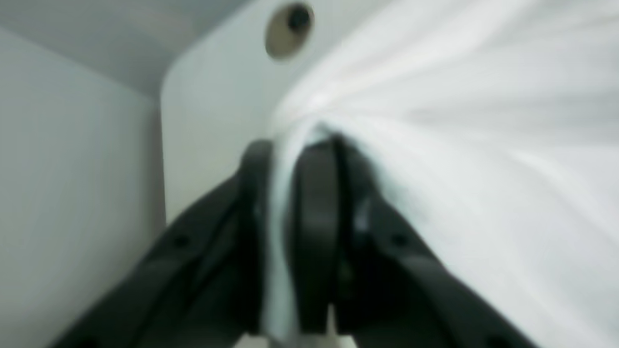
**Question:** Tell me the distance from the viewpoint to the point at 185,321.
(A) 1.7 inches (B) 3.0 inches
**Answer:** (B) 3.0 inches

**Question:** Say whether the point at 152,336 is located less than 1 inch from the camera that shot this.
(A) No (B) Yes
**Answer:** (A) No

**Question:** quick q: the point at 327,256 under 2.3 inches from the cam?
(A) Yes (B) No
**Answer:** (B) No

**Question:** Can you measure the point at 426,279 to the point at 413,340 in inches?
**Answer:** 0.4 inches

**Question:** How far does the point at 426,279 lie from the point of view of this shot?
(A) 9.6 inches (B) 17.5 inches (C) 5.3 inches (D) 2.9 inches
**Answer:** (D) 2.9 inches

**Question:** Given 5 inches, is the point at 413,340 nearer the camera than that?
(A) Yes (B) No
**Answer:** (A) Yes

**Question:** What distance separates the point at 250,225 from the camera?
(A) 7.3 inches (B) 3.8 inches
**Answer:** (B) 3.8 inches

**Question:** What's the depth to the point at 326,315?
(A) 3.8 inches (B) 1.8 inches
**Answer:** (A) 3.8 inches

